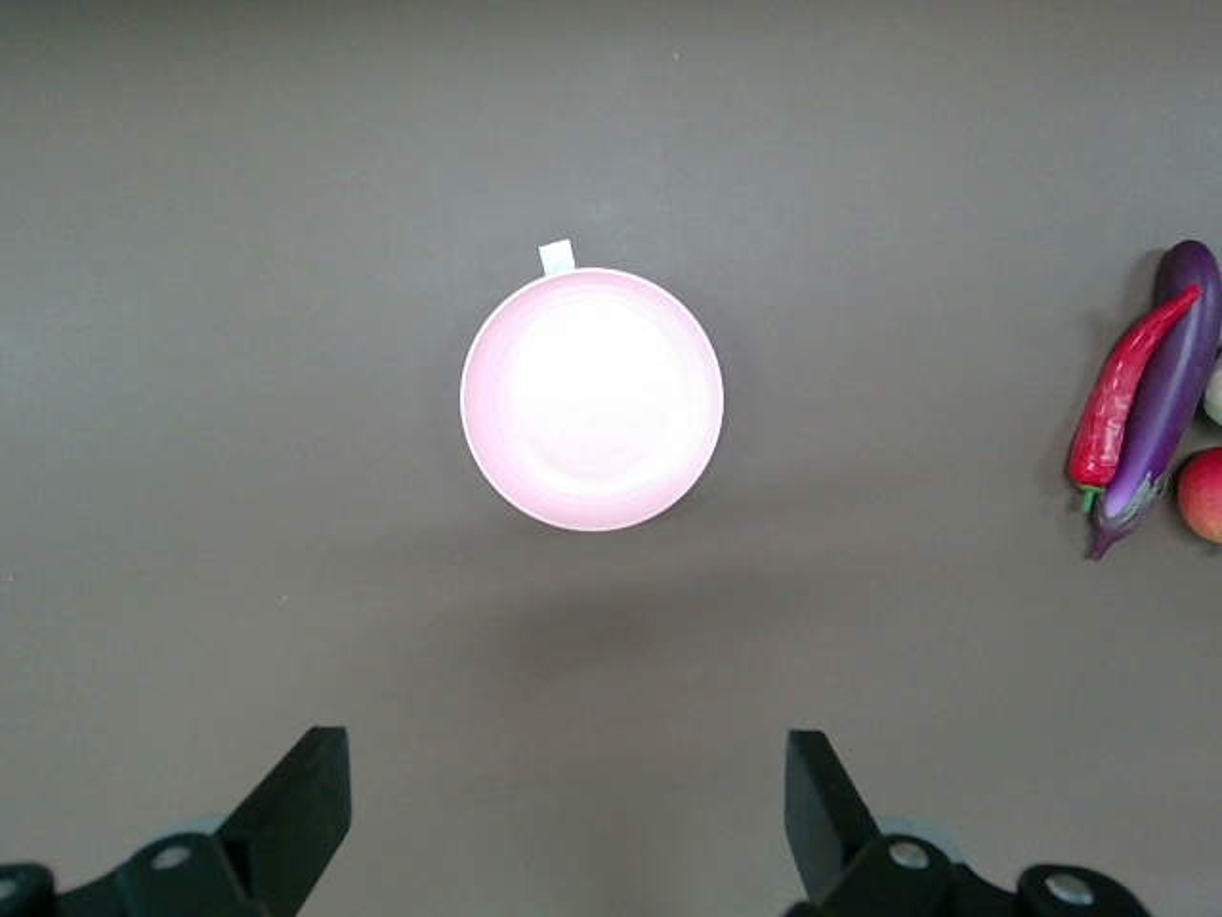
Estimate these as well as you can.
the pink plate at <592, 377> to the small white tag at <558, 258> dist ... 9.4 centimetres
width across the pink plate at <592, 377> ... 19.7 centimetres
